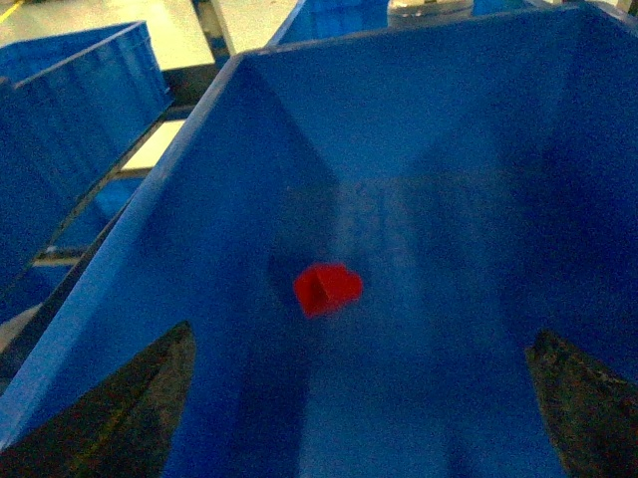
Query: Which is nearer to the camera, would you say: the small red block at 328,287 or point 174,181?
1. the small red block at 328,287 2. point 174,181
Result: 2
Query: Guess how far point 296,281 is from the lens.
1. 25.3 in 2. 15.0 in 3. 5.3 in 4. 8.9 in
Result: 2
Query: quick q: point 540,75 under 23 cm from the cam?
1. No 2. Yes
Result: 1
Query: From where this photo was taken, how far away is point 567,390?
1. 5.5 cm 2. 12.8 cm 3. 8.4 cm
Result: 3
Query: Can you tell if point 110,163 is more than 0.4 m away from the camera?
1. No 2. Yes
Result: 2
